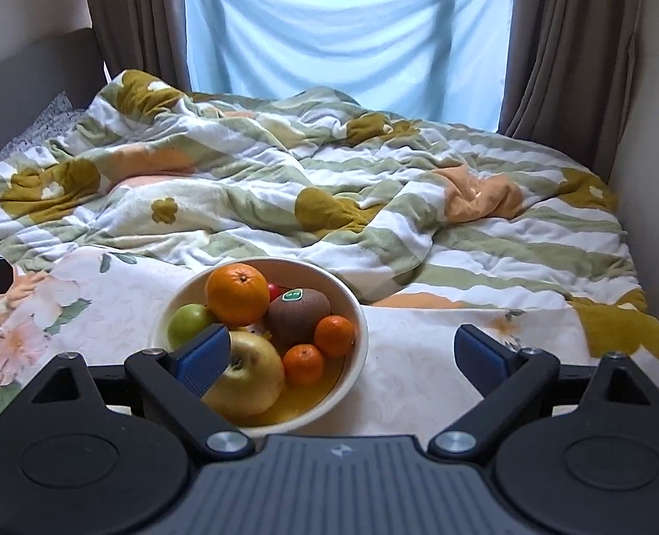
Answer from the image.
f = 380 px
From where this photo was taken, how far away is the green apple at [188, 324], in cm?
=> Roughly 31.0 cm
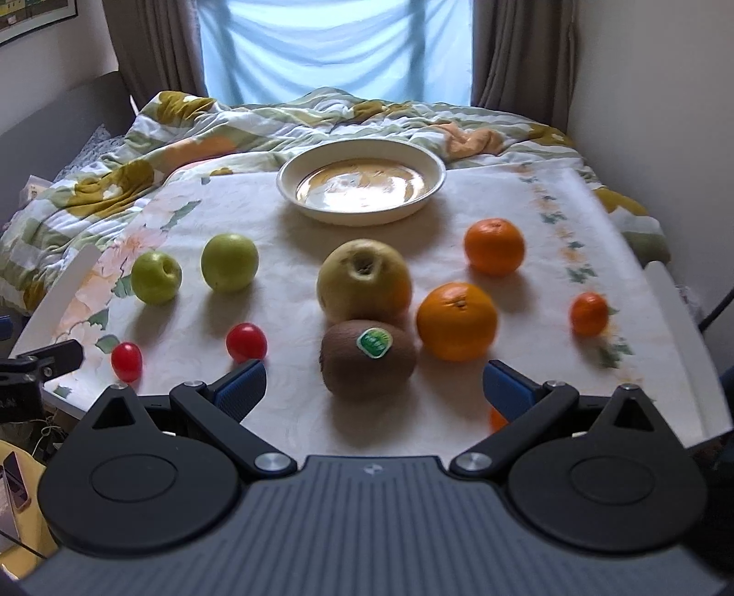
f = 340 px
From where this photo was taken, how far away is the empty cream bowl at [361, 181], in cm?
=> Roughly 40.7 cm
